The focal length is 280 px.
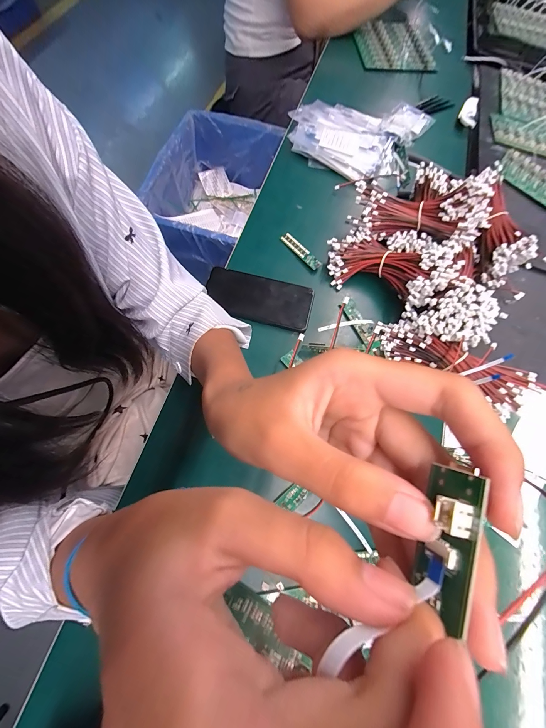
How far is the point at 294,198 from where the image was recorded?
486 mm

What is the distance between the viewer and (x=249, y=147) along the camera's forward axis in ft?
2.565

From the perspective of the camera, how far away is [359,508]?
0.283ft

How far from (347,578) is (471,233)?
474 millimetres

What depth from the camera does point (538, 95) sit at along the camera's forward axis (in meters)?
0.578

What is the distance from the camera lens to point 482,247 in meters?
0.410

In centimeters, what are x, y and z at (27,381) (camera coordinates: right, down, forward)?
(-23.1, 1.7, 26.9)

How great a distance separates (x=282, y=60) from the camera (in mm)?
720

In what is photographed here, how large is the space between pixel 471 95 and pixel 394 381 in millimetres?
812

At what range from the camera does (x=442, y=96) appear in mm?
576

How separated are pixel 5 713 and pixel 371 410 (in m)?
1.281

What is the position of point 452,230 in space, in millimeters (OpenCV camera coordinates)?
(249, -185, 395)

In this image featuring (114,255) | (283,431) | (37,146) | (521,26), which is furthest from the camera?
(521,26)

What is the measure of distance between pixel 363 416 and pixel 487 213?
44.2 centimetres

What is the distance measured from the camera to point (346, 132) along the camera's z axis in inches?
19.78

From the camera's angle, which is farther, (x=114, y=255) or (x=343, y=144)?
(x=343, y=144)

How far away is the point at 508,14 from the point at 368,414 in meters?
1.132

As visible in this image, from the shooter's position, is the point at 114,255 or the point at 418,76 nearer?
the point at 114,255

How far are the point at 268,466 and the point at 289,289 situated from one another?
0.342 meters

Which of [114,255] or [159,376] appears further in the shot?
[159,376]

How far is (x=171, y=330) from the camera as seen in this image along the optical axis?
294 millimetres

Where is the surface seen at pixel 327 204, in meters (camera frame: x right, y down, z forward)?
(0.093, -0.271, 0.483)

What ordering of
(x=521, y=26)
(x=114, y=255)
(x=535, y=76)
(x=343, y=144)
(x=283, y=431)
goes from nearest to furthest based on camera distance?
(x=283, y=431) < (x=114, y=255) < (x=343, y=144) < (x=535, y=76) < (x=521, y=26)
